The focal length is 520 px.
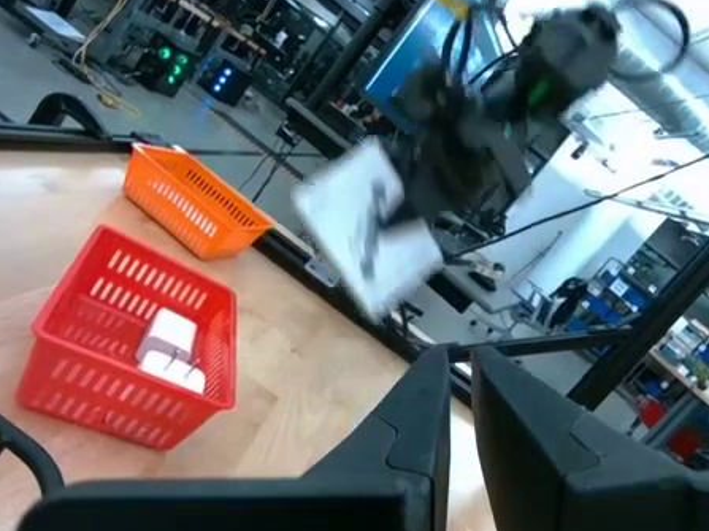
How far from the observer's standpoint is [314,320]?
64.9 cm

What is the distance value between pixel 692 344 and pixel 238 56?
4252 millimetres

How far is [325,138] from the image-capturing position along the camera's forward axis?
134.3 centimetres

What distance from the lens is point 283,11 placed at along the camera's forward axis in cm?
397.1

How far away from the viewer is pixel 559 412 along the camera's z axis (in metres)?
0.071

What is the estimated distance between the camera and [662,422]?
151.49 inches

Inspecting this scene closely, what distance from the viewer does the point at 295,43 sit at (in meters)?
4.030

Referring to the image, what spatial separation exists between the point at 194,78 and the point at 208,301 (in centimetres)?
408.4

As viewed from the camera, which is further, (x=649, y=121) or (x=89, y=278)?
(x=649, y=121)

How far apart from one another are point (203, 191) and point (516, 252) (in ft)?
12.185

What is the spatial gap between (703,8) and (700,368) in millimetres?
2603

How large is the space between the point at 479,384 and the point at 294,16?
435.1 cm

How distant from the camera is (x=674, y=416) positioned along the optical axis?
376.6 centimetres

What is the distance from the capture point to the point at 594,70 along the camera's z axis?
0.368 m

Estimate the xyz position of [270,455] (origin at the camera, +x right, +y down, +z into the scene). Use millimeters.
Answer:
(-61, 141, 387)

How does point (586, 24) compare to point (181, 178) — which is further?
point (181, 178)

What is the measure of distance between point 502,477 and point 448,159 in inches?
13.60

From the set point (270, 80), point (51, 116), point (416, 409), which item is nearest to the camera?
point (416, 409)

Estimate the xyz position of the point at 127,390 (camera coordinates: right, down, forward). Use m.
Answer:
(-0.124, 0.070, 0.297)

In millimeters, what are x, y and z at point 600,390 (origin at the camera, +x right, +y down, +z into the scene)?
(352, 180, 699)

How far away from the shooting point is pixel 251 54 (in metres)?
4.060

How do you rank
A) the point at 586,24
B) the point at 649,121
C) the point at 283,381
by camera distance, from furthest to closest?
the point at 649,121, the point at 283,381, the point at 586,24

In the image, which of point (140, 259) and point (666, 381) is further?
point (666, 381)
